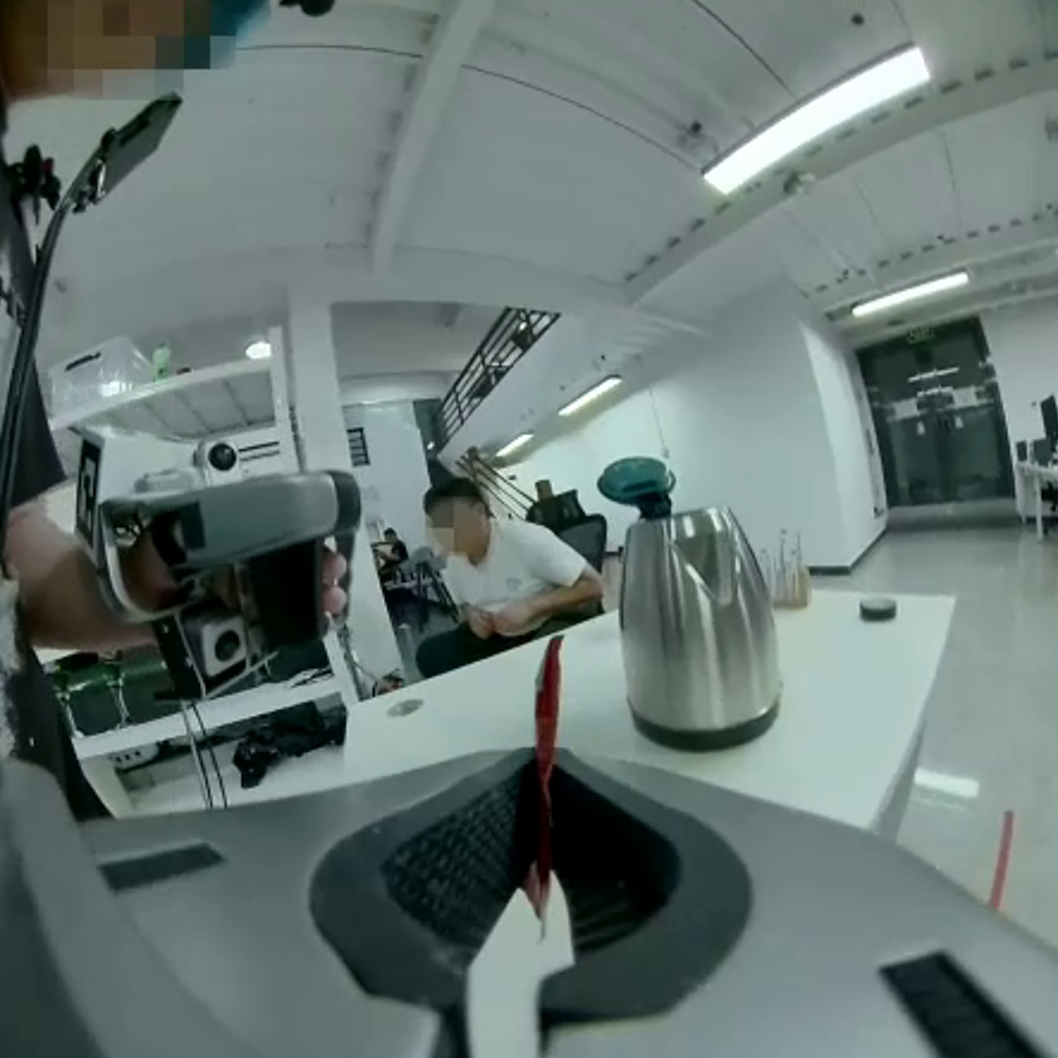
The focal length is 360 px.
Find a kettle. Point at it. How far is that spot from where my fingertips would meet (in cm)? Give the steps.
Where the fingertips would meet: at (528, 747), depth ≈ 10.7 cm
Kettle: at (693, 610), depth ≈ 27.8 cm
Ahead = object depth − fingertip depth = 27.8 − 10.7 = 17.1 cm
Right of the fingertips ≈ 12.2 cm
Down from the fingertips ≈ -2.7 cm
Straight-line distance = √(ahead² + right² + down²) = √(17.1² + 12.2² + (-2.7)²) = 21.2 cm
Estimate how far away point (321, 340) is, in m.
1.539
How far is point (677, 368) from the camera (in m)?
3.745
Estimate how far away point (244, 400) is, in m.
1.239
